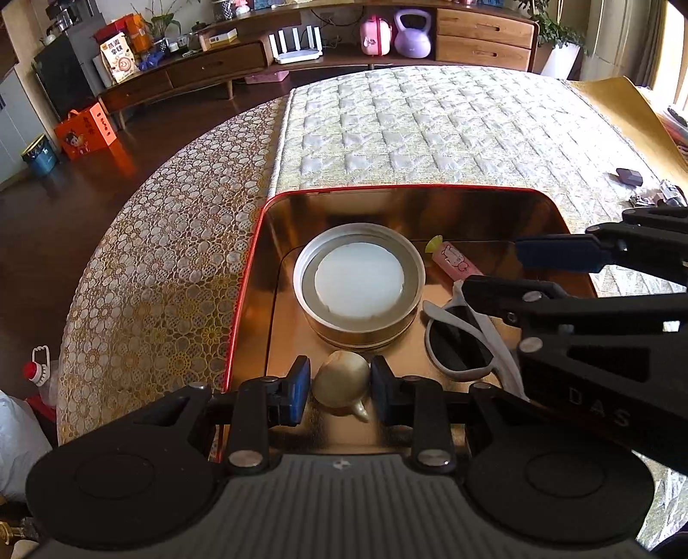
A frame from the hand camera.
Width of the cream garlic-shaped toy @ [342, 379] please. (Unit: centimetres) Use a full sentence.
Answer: The cream garlic-shaped toy @ [342, 379] measures 2.2 centimetres across.
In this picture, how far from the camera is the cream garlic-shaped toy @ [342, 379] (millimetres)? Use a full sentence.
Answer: The camera is separated from the cream garlic-shaped toy @ [342, 379] by 131 millimetres.
